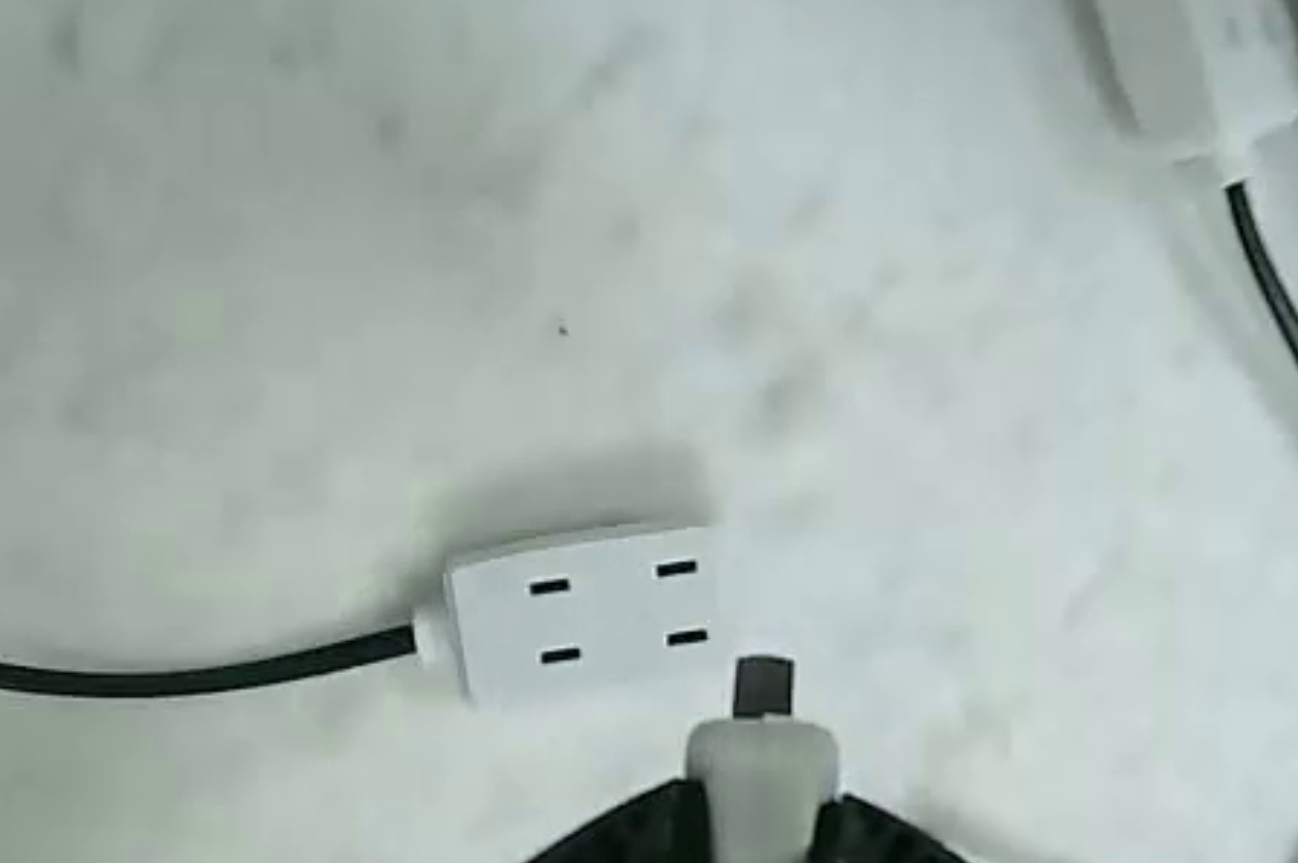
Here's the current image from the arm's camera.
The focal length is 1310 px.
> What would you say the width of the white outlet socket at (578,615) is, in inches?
1.2 inches.
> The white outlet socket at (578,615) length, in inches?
2.0 inches.
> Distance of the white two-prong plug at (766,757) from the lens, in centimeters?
13.3 centimeters.
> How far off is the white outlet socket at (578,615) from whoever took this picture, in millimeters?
245 millimeters.
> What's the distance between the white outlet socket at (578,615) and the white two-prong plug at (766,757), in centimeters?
11.8 centimeters.
